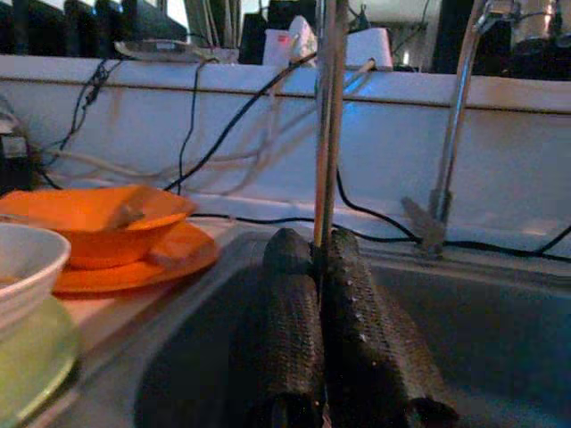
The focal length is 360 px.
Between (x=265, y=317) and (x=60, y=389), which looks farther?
(x=60, y=389)

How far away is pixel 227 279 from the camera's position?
36.8cm

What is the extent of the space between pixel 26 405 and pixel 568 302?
476mm

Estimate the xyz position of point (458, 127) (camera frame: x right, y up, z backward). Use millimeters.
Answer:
(202, 99, -419)

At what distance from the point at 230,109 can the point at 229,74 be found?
4.8 cm

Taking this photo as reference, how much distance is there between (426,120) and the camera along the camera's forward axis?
46.8 centimetres

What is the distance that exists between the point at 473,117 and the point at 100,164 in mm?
566

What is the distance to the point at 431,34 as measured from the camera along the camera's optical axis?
1.838ft

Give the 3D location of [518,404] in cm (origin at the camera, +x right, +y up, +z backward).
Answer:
(26.5, -22.1, -40.8)

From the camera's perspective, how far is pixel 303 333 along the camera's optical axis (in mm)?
60

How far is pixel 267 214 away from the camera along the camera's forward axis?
21.19 inches

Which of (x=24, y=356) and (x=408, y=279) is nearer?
(x=24, y=356)

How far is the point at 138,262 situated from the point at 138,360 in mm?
159

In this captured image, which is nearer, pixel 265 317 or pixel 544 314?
pixel 265 317

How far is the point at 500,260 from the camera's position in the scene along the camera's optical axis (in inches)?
18.05

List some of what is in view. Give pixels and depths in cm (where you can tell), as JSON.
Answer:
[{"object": "orange plate", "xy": [151, 259], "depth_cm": 37.4}, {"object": "white bowl", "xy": [22, 259], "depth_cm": 23.6}, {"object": "thin metal utensil", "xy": [329, 116]}]

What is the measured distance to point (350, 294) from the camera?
6.8cm

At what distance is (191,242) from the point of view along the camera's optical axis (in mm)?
408
